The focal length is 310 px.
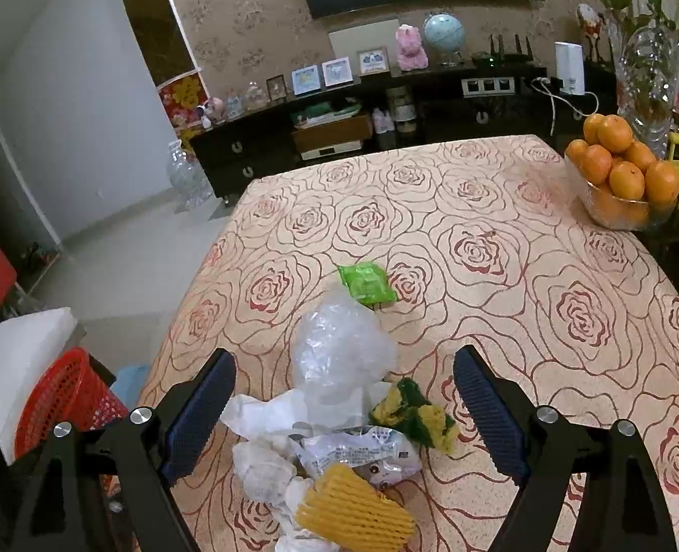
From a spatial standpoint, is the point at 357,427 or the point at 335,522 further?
the point at 357,427

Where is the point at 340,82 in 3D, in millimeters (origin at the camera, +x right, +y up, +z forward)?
(-1, 825, 1159)

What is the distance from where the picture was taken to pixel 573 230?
31.3cm

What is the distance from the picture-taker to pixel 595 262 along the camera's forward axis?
269 millimetres

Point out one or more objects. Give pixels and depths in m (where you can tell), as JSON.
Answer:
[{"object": "red basket", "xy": [68, 401]}, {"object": "yellow foam net", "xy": [355, 515]}, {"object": "rose-patterned table", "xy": [576, 261], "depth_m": 0.280}]

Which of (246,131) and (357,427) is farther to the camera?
(246,131)

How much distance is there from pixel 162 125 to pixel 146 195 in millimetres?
657

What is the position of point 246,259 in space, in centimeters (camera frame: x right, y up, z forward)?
(-13.8, 2.3, 45.1)

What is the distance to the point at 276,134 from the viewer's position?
131.4cm

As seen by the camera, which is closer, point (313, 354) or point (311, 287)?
point (313, 354)

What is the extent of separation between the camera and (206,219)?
1594 millimetres

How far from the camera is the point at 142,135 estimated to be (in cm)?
173.9

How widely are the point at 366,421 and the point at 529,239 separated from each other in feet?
0.925

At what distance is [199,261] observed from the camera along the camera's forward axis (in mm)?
1298

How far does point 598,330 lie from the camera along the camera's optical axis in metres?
0.217

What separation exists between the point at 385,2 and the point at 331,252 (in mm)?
1442

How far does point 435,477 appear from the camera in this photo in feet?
0.612

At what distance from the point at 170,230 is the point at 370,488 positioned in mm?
1870
